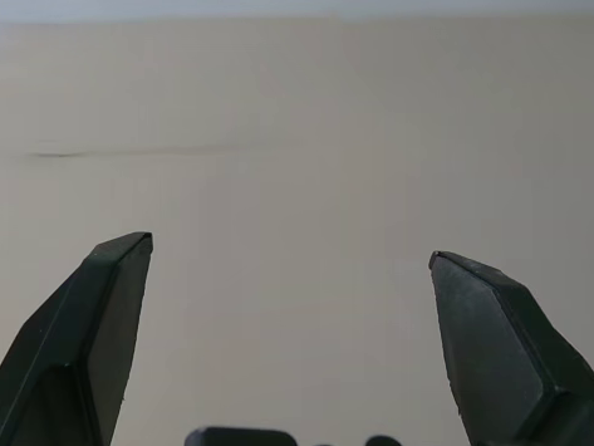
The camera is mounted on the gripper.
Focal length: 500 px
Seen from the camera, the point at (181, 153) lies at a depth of 41 cm.
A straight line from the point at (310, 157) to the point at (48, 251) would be 21 cm long.
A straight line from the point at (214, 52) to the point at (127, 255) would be 50 cm long.
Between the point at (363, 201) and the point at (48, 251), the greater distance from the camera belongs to the point at (363, 201).
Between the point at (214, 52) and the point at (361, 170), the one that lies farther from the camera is the point at (214, 52).
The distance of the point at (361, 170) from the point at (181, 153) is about 15 cm.
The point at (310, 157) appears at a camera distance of 40 cm.
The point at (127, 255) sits 10 cm from the camera.
